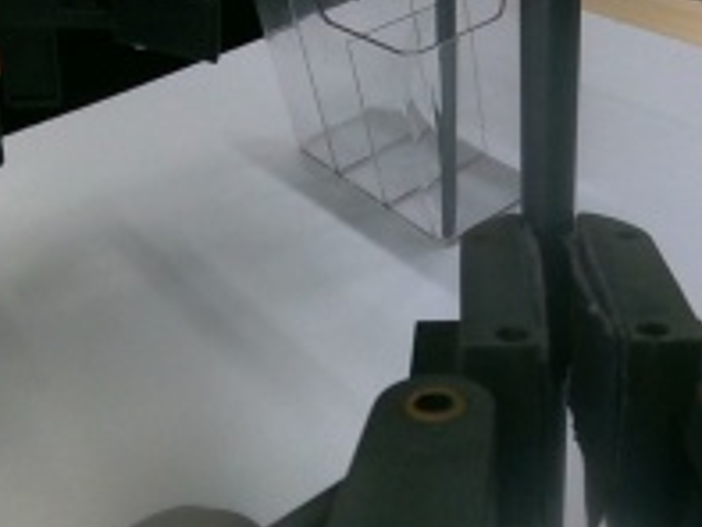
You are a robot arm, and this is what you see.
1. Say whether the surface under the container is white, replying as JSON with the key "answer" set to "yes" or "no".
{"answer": "yes"}
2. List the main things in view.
clear container, grey rod, dark gripper, white surface
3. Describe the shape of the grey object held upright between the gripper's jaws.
It is long, straight and narrow, like a rod.
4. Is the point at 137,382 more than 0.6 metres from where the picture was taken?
no
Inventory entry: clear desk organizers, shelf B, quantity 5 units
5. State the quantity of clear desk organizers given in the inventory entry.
The entry lists 5 units.
